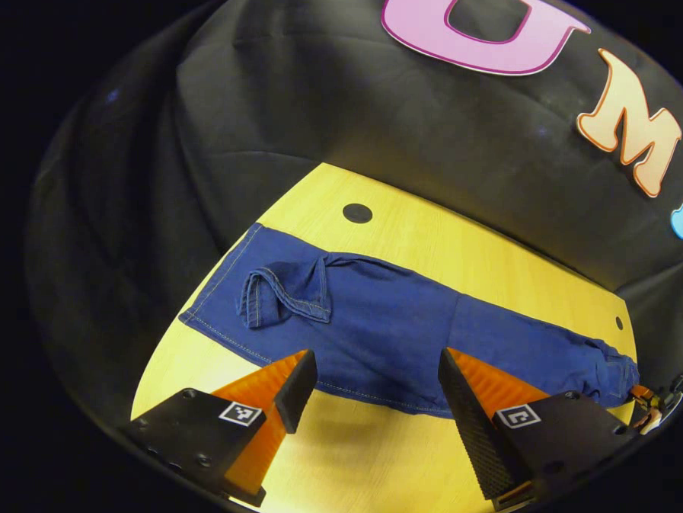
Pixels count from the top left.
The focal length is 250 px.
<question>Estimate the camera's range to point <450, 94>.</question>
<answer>25.7 cm</answer>
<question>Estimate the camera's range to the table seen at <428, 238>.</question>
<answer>39.2 cm</answer>
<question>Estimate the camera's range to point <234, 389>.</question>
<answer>9.3 cm</answer>
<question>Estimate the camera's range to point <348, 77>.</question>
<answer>29.6 cm</answer>
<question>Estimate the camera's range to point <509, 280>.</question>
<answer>35.2 cm</answer>
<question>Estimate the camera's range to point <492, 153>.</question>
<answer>30.2 cm</answer>
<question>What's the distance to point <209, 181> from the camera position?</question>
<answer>54.6 cm</answer>
